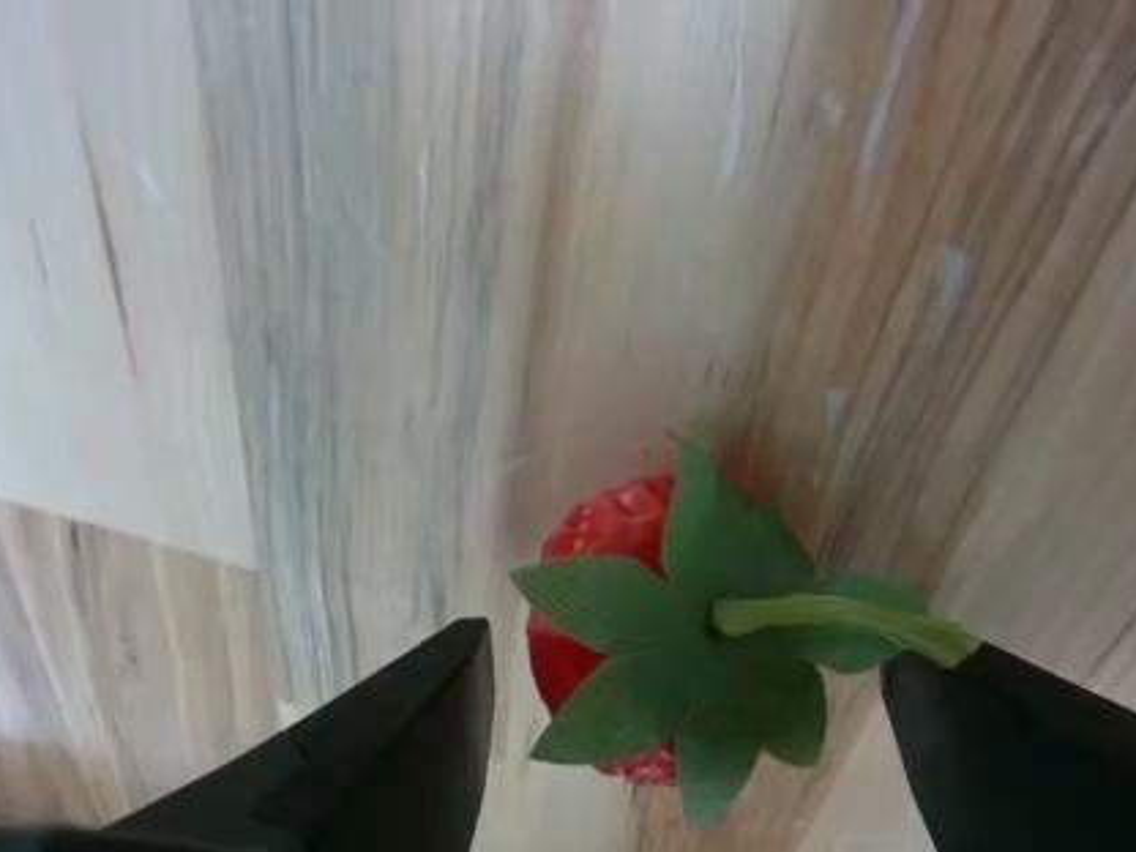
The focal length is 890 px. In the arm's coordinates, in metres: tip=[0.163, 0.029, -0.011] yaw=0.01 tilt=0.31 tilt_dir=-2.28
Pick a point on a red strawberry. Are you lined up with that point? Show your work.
Red strawberry: pixel (610, 528)
Where the gripper would land: (686, 655)
Offset right in the image ≈ -0.008 m
Offset up in the image ≈ 0.024 m
Image right, in the arm's axes = (cos(yaw), sin(yaw)) = (cos(0.01), sin(0.01)) = (1.000, 0.010)
Image up, in the arm's axes = (-sin(yaw), cos(yaw)) = (-0.010, 1.000)
Move = offset right · image right + offset up · image up = -0.008 · (1.000, 0.010) + 0.024 · (-0.010, 1.000) = (-0.008, 0.024) m
New position = tip + move = (0.163, 0.029) + (-0.008, 0.024) = (0.155, 0.053) m
Length of the move = √((-0.008)² + 0.024²) = 0.025 m
Lined up (within 0.02 m)? 0.025 ≥ 0.02, so no
